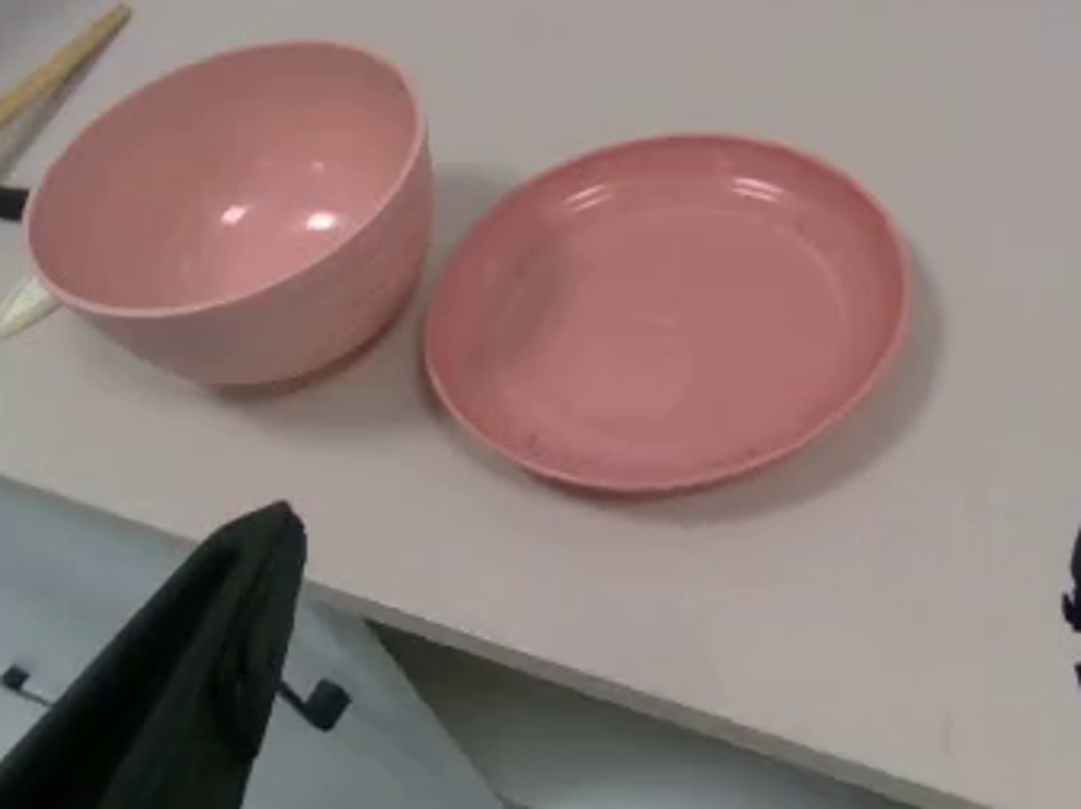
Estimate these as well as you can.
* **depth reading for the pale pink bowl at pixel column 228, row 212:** 42 cm
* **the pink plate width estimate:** 17 cm
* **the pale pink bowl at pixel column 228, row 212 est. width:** 14 cm
